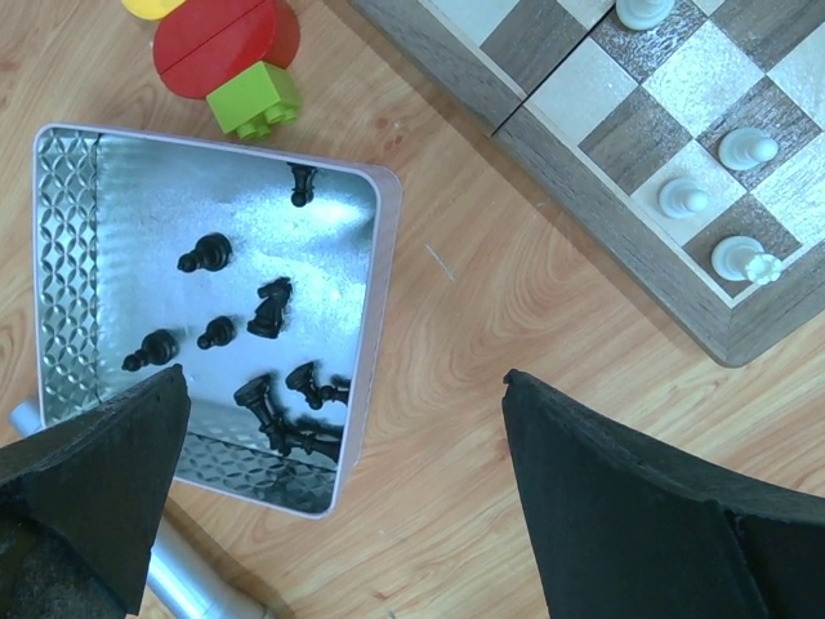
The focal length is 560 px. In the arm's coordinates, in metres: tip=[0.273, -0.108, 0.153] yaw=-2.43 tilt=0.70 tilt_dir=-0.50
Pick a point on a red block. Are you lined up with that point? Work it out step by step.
Red block: pixel (217, 35)
Going straight down, the gripper lands at: (424, 285)
Error right in the picture ≈ -0.091 m
Error up in the picture ≈ 0.113 m
Picture right, in the arm's axes = (cos(yaw), sin(yaw)) = (cos(-2.43), sin(-2.43)) = (-0.757, -0.653)
Picture up, in the arm's axes = (-sin(yaw), cos(yaw)) = (0.653, -0.757)
Move = error right · picture right + error up · picture up = -0.091 · (-0.757, -0.653) + 0.113 · (0.653, -0.757) = (0.143, -0.026) m
New position = tip + move = (0.273, -0.108) + (0.143, -0.026) = (0.416, -0.134) m
Length of the move = √(0.143² + (-0.026)²) = 0.145 m
Lined up (within 0.02 m)? 0.145 ≥ 0.02, so no
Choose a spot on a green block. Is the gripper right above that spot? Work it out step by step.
Green block: pixel (254, 102)
Going straight down, the gripper lands at: (424, 285)
Error right in the picture ≈ -0.075 m
Error up in the picture ≈ 0.085 m
Picture right, in the arm's axes = (cos(yaw), sin(yaw)) = (cos(-2.43), sin(-2.43)) = (-0.757, -0.653)
Picture up, in the arm's axes = (-sin(yaw), cos(yaw)) = (0.653, -0.757)
Move = error right · picture right + error up · picture up = -0.075 · (-0.757, -0.653) + 0.085 · (0.653, -0.757) = (0.112, -0.015) m
New position = tip + move = (0.273, -0.108) + (0.112, -0.015) = (0.385, -0.123) m
Length of the move = √(0.112² + (-0.015)²) = 0.113 m
Lined up (within 0.02 m)? 0.113 ≥ 0.02, so no
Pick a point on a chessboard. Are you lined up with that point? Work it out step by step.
Chessboard: pixel (634, 97)
Going straight down, the gripper lands at: (424, 285)
Error right in the picture ≈ 0.083 m
Error up in the picture ≈ 0.086 m
Picture right, in the arm's axes = (cos(yaw), sin(yaw)) = (cos(-2.43), sin(-2.43)) = (-0.757, -0.653)
Picture up, in the arm's axes = (-sin(yaw), cos(yaw)) = (0.653, -0.757)
Move = error right · picture right + error up · picture up = 0.083 · (-0.757, -0.653) + 0.086 · (0.653, -0.757) = (-0.007, -0.119) m
New position = tip + move = (0.273, -0.108) + (-0.007, -0.119) = (0.266, -0.227) m
Length of the move = √((-0.007)² + (-0.119)²) = 0.119 m
Lined up (within 0.02 m)? 0.119 ≥ 0.02, so no
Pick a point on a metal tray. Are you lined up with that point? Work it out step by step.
Metal tray: pixel (137, 190)
Going straight down, the gripper lands at: (424, 285)
Error right in the picture ≈ -0.159 m
Error up in the picture ≈ 0.044 m
Picture right, in the arm's axes = (cos(yaw), sin(yaw)) = (cos(-2.43), sin(-2.43)) = (-0.757, -0.653)
Picture up, in the arm's axes = (-sin(yaw), cos(yaw)) = (0.653, -0.757)
Move = error right · picture right + error up · picture up = -0.159 · (-0.757, -0.653) + 0.044 · (0.653, -0.757) = (0.149, 0.071) m
New position = tip + move = (0.273, -0.108) + (0.149, 0.071) = (0.422, -0.037) m
Length of the move = √(0.149² + 0.071²) = 0.165 m
Lined up (within 0.02 m)? 0.165 ≥ 0.02, so no
